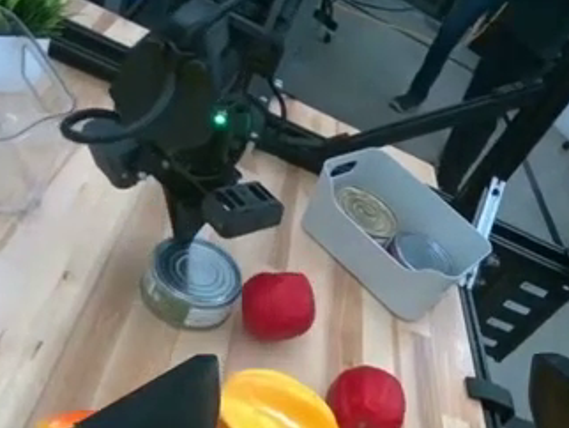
<question>If I'm facing the camera, should I look to my right or left of the labelled can seen at (x=191, y=278) to find the red fruit seen at (x=364, y=393)?
a: right
b: left</question>
<answer>b: left</answer>
<question>If you faced the camera, which of your ears, left or right, would be nearer to the labelled can seen at (x=191, y=278)?
a: right
b: left</question>
<answer>a: right</answer>
